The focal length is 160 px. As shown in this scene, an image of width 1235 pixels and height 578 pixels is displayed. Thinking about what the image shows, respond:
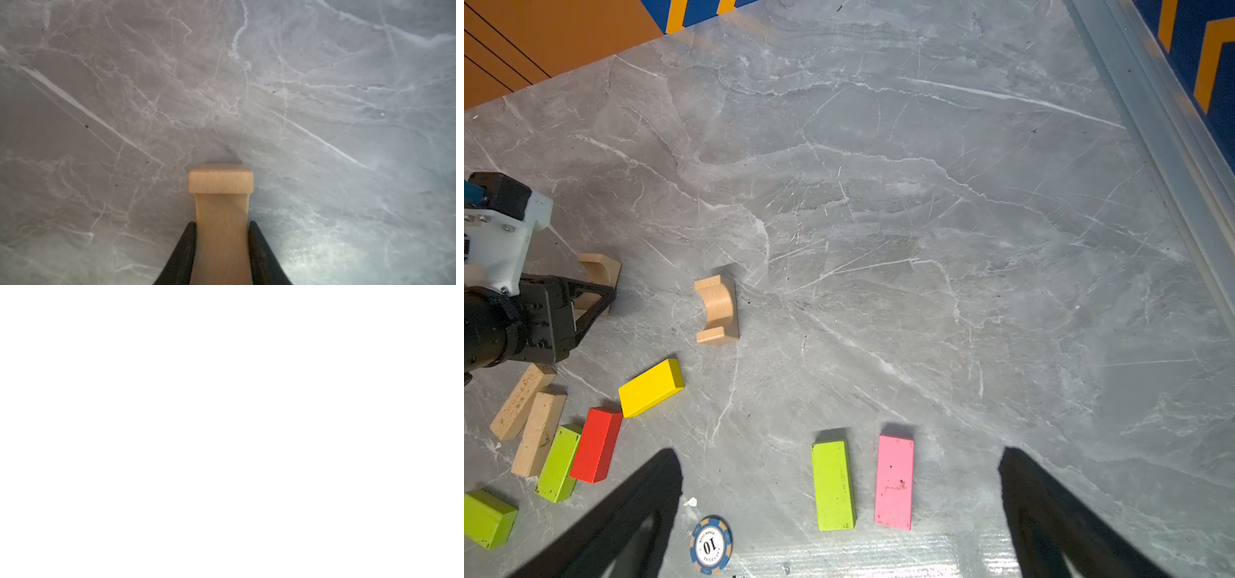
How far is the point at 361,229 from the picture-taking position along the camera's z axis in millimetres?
95

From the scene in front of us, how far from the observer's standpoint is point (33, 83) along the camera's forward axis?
0.120 meters

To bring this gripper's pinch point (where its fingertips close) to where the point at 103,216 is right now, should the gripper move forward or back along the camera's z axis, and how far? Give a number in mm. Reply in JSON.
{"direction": "forward", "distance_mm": 18}

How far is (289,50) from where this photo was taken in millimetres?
102

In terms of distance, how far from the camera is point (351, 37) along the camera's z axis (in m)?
0.098

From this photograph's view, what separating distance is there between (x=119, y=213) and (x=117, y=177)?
23 mm

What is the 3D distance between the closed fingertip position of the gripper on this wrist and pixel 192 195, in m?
0.028

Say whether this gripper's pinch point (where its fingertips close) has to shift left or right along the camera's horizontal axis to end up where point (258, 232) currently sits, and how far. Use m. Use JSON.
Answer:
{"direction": "right", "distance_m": 0.019}

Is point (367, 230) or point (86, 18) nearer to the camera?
point (367, 230)

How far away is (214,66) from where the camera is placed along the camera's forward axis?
106mm

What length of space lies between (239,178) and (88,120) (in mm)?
116

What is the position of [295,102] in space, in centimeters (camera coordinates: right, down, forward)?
(4.6, -2.2, 10.1)

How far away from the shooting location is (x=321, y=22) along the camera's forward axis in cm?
10.0

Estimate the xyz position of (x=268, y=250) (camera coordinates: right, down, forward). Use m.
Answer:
(0.021, 0.046, 0.071)

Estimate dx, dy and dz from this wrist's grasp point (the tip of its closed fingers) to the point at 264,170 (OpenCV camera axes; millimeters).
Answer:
(27, -32, 7)

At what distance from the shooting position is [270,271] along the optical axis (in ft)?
0.198

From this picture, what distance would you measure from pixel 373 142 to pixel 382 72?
4.0 cm

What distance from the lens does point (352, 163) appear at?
0.316 feet

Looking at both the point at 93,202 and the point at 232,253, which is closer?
the point at 232,253

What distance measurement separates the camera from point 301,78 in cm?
10.1

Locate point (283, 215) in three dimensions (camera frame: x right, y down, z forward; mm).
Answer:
(38, 44, 99)

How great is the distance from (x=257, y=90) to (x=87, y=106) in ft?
0.395

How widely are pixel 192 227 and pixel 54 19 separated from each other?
172 mm

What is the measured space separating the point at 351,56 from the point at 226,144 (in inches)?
3.62
